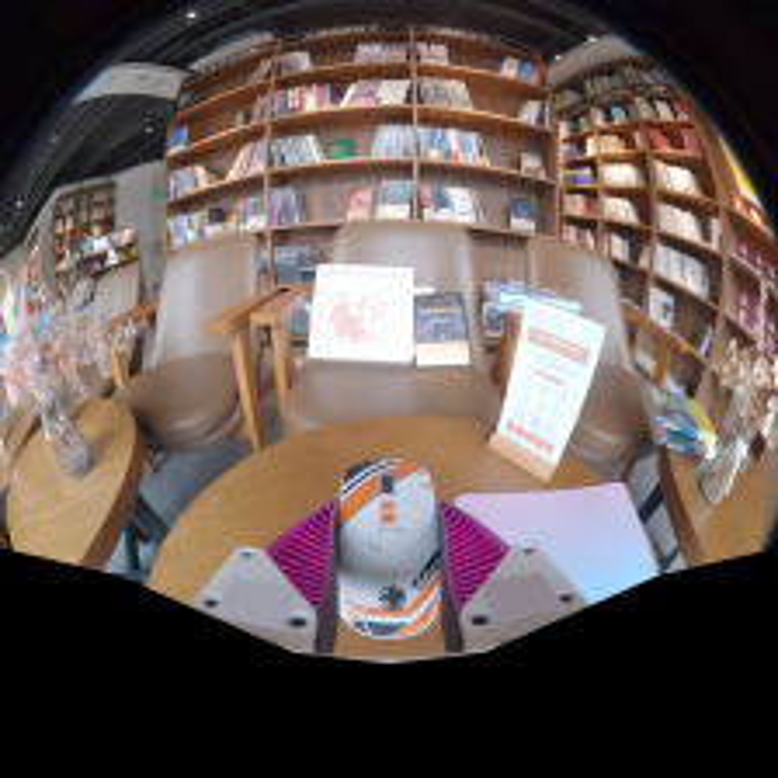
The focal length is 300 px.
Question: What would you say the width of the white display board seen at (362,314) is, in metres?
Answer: 0.285 metres or so.

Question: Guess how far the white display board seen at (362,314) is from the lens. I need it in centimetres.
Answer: Roughly 83.8 centimetres from the viewpoint.

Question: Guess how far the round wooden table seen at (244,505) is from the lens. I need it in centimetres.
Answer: Its depth is about 31.3 centimetres.

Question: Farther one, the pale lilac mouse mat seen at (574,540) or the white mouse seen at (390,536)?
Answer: The pale lilac mouse mat is further away.

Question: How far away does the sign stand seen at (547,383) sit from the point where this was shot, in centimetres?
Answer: That's 32.8 centimetres.

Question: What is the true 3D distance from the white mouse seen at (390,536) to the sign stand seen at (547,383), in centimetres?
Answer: Approximately 28.7 centimetres.

